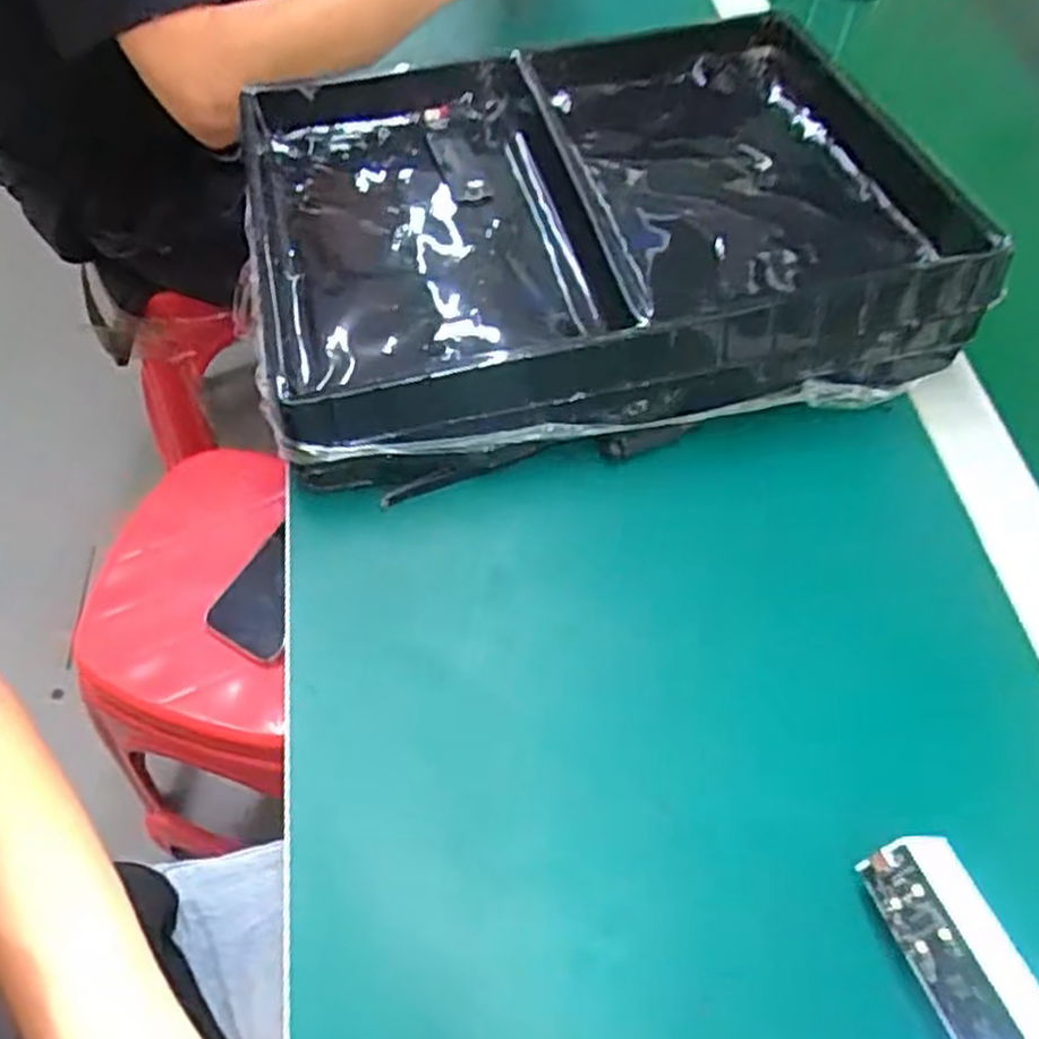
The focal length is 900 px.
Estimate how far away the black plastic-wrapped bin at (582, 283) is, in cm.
53.4
